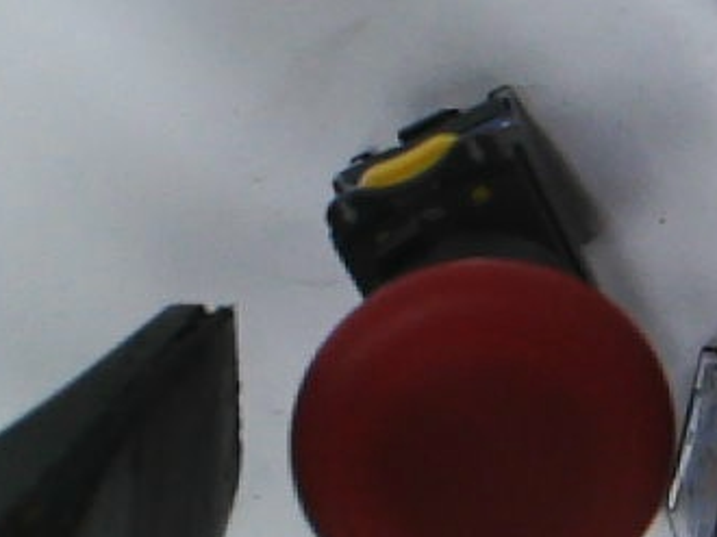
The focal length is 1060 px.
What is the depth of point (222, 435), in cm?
11.4
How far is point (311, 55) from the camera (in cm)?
17.1
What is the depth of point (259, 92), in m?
0.172
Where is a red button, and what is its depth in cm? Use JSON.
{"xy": [481, 433], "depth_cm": 10.4}
